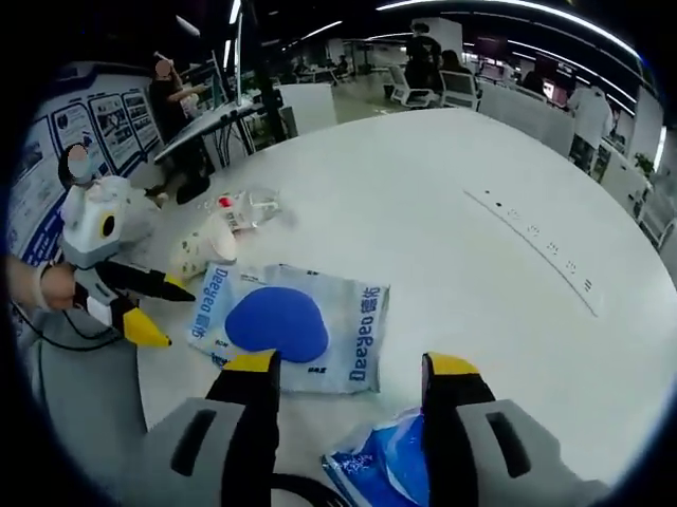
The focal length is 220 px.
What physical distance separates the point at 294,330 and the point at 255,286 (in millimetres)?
74

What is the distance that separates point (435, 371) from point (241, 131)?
1699 mm

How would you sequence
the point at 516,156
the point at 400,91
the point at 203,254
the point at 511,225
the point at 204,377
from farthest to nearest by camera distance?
the point at 400,91, the point at 516,156, the point at 511,225, the point at 203,254, the point at 204,377

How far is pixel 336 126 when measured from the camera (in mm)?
579

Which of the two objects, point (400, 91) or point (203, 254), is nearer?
point (203, 254)

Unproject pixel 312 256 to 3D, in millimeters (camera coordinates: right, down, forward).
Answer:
(-43, 0, 263)

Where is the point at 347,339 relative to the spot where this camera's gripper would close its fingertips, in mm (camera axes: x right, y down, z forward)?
(-12, 16, 55)

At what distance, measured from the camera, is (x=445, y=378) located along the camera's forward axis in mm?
76

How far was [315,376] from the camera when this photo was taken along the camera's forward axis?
166mm

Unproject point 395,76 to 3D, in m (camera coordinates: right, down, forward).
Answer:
(0.593, -2.298, 2.112)

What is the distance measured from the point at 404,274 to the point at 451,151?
0.351 metres

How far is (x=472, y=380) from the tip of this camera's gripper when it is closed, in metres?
0.070

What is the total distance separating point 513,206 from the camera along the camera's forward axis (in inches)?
11.26

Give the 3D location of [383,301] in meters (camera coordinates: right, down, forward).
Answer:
(0.031, 0.040, 0.192)

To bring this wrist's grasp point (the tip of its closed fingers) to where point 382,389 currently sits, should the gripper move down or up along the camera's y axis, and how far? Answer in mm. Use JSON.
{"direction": "down", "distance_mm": 56}

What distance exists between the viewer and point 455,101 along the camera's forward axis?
2026 mm

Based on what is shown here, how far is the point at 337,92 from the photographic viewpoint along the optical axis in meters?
3.930

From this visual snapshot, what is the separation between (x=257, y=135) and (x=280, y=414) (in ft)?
9.985

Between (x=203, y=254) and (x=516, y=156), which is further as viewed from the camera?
(x=516, y=156)

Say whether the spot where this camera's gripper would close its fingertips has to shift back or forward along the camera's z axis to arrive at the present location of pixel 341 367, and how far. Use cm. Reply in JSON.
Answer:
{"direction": "forward", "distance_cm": 4.0}

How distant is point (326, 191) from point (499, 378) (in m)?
0.343

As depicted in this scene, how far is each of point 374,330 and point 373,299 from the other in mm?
32

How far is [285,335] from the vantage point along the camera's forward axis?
19.2cm

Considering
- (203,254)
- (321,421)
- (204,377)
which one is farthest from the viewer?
(203,254)

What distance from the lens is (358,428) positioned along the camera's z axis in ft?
0.461

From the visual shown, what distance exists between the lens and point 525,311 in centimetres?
18.1
